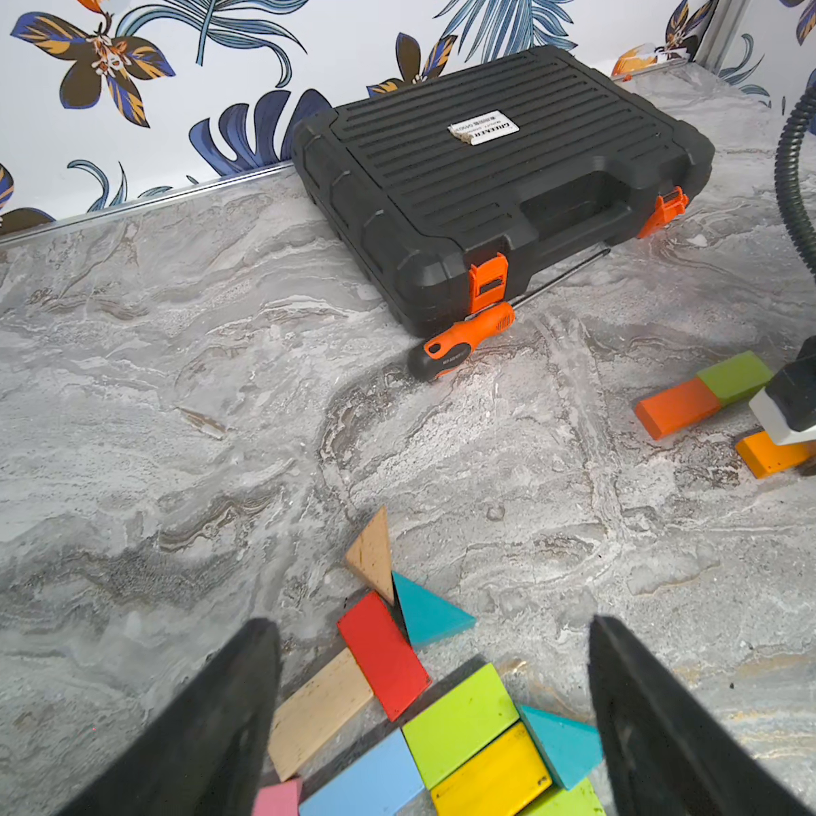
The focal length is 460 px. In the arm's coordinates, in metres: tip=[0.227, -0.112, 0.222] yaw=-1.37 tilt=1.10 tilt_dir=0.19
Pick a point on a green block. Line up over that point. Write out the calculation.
Green block: pixel (459, 723)
Spot straight below the gripper: (429, 704)
Error right in the picture ~ 0.017 m
Error up in the picture ~ -0.008 m
Picture right, in the arm's axes = (cos(yaw), sin(yaw)) = (cos(-1.37), sin(-1.37)) = (0.199, -0.980)
Picture up, in the arm's axes = (-sin(yaw), cos(yaw)) = (0.980, 0.199)
Move = error right * picture right + error up * picture up = 0.017 * (0.199, -0.980) + (-0.008) * (0.980, 0.199) = (-0.004, -0.018) m
Goal = tip + move = (0.227, -0.112) + (-0.004, -0.018) = (0.223, -0.130) m
Distance to move = sqrt((-0.004)**2 + (-0.018)**2) = 0.018 m
Lined up to begin with (within 0.02 m)? 0.018 < 0.02, so yes
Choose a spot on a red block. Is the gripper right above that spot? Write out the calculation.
Red block: pixel (381, 655)
Spot straight below the gripper: (429, 704)
Error right in the picture ~ -0.028 m
Error up in the picture ~ 0.023 m
Picture right, in the arm's axes = (cos(yaw), sin(yaw)) = (cos(-1.37), sin(-1.37)) = (0.199, -0.980)
Picture up, in the arm's axes = (-sin(yaw), cos(yaw)) = (0.980, 0.199)
Move = error right * picture right + error up * picture up = -0.028 * (0.199, -0.980) + 0.023 * (0.980, 0.199) = (0.017, 0.032) m
Goal = tip + move = (0.227, -0.112) + (0.017, 0.032) = (0.244, -0.080) m
Distance to move = sqrt(0.017**2 + 0.032**2) = 0.036 m
Lined up (within 0.02 m)? 0.036 >= 0.02, so no
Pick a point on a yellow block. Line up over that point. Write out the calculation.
Yellow block: pixel (489, 776)
Spot straight below the gripper: (429, 704)
Error right in the picture ~ 0.033 m
Error up in the picture ~ -0.030 m
Picture right, in the arm's axes = (cos(yaw), sin(yaw)) = (cos(-1.37), sin(-1.37)) = (0.199, -0.980)
Picture up, in the arm's axes = (-sin(yaw), cos(yaw)) = (0.980, 0.199)
Move = error right * picture right + error up * picture up = 0.033 * (0.199, -0.980) + (-0.030) * (0.980, 0.199) = (-0.023, -0.038) m
Goal = tip + move = (0.227, -0.112) + (-0.023, -0.038) = (0.204, -0.150) m
Distance to move = sqrt((-0.023)**2 + (-0.038)**2) = 0.044 m
Lined up to begin with (within 0.02 m)? 0.044 >= 0.02, so no
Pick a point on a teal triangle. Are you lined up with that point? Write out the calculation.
Teal triangle: pixel (428, 610)
Spot straight below the gripper: (429, 704)
Error right in the picture ~ 0.000 m
Error up in the picture ~ 0.045 m
Picture right, in the arm's axes = (cos(yaw), sin(yaw)) = (cos(-1.37), sin(-1.37)) = (0.199, -0.980)
Picture up, in the arm's axes = (-sin(yaw), cos(yaw)) = (0.980, 0.199)
Move = error right * picture right + error up * picture up = 0.000 * (0.199, -0.980) + 0.045 * (0.980, 0.199) = (0.044, 0.009) m
Goal = tip + move = (0.227, -0.112) + (0.044, 0.009) = (0.271, -0.103) m
Distance to move = sqrt(0.044**2 + 0.009**2) = 0.045 m
Lined up (within 0.02 m)? 0.045 >= 0.02, so no
